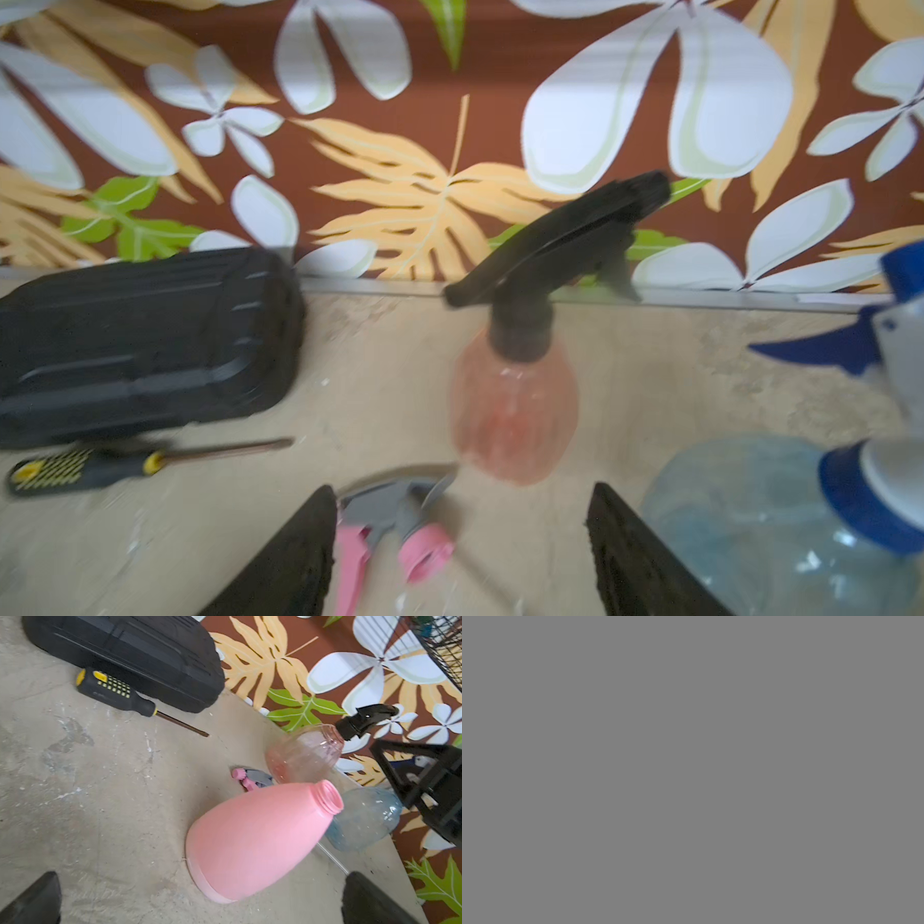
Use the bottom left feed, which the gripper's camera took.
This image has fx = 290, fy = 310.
Determine the lateral and vertical displacement of the end effector required to align it with the black case @ 123,627 in the gripper's frame. Use inches. No need to be exact. Say it as you would aloud.
Left by three inches, up by two inches
left or right for the pink bottle @ 255,838
Right
Would the black case @ 123,627 remain out ahead of the end effector after it moves 7 inches forward? Yes or no?
Yes
